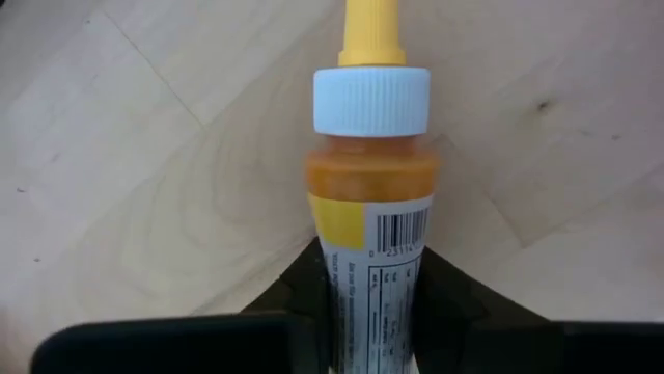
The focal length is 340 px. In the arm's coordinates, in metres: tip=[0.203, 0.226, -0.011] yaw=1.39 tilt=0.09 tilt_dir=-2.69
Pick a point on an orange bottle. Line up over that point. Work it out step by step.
Orange bottle: pixel (370, 208)
Spot straight below the gripper: (365, 249)
Gap right in the image ~ -0.001 m
Gap up in the image ~ 0.026 m
Image right, in the arm's axes = (cos(yaw), sin(yaw)) = (cos(1.39), sin(1.39)) = (0.180, 0.984)
Image up, in the arm's axes = (-sin(yaw), cos(yaw)) = (-0.984, 0.180)
Move = gap right * image right + gap up * image up = -0.001 * (0.180, 0.984) + 0.026 * (-0.984, 0.180) = (-0.026, 0.004) m
Goal = tip + move = (0.203, 0.226) + (-0.026, 0.004) = (0.177, 0.230) m
Distance to move = sqrt((-0.026)**2 + 0.004**2) = 0.026 m
Lined up already (within 0.02 m)? 0.026 >= 0.02, so no
